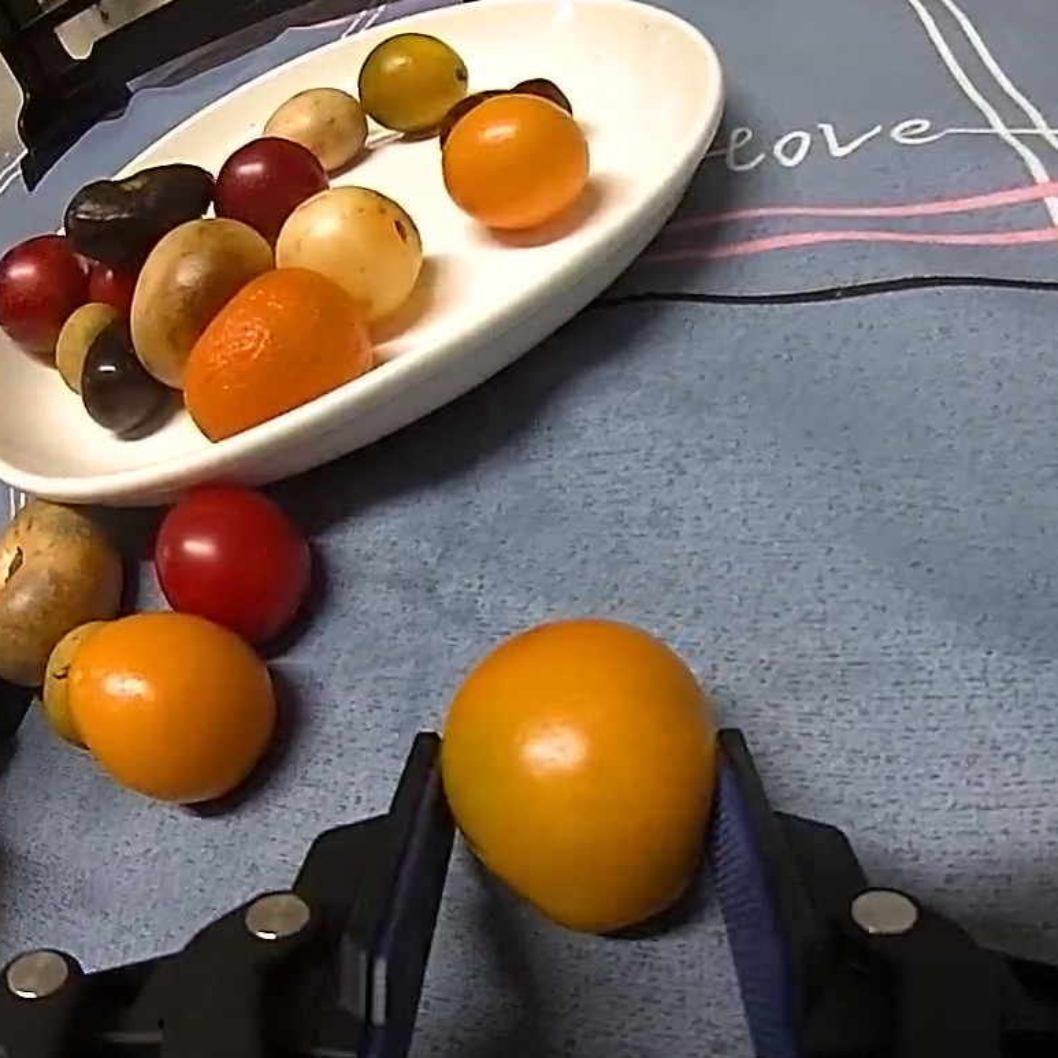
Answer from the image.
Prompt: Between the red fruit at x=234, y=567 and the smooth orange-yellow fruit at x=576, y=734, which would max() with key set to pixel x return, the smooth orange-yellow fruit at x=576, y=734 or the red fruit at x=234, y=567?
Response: the smooth orange-yellow fruit

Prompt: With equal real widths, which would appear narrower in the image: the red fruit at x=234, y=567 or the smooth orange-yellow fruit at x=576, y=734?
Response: the red fruit

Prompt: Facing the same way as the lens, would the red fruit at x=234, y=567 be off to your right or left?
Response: left

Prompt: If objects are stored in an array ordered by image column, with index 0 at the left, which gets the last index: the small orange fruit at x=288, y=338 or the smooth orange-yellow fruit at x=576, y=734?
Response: the smooth orange-yellow fruit

